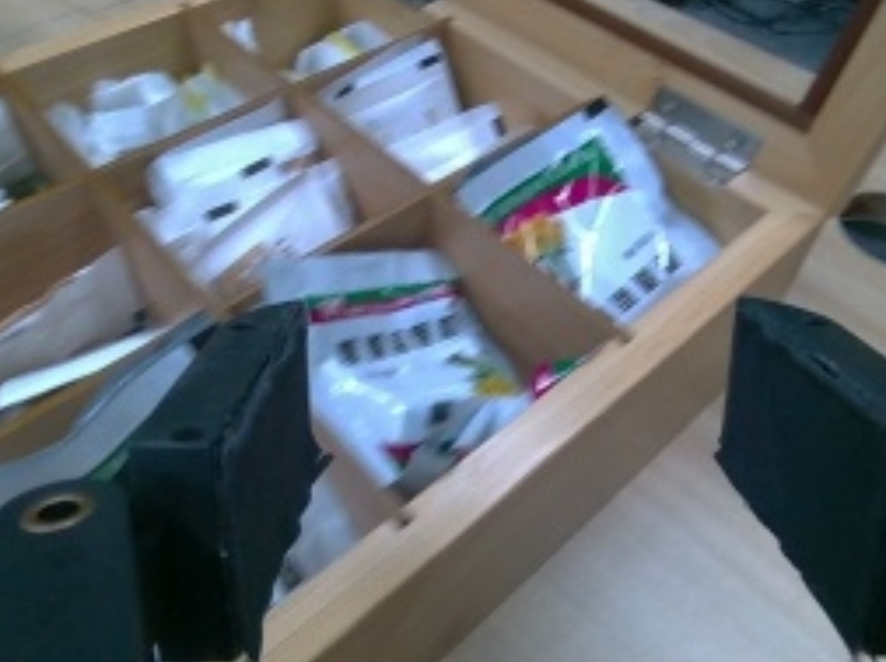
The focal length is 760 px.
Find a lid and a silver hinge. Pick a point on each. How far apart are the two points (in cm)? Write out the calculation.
Lid: pixel (628, 40), depth ≈ 24.7 cm
Silver hinge: pixel (684, 131), depth ≈ 23.8 cm
Offset across the image ≈ 3.5 cm
Depth offset = 24.7 - 23.8 = 0.9 cm
Total distance = √(offset across the image² + depth offset²) = √(3.5² + 0.9²) = 3.6 cm
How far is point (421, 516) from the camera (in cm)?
15.1
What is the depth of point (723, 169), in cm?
22.8
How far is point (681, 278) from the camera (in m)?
0.223
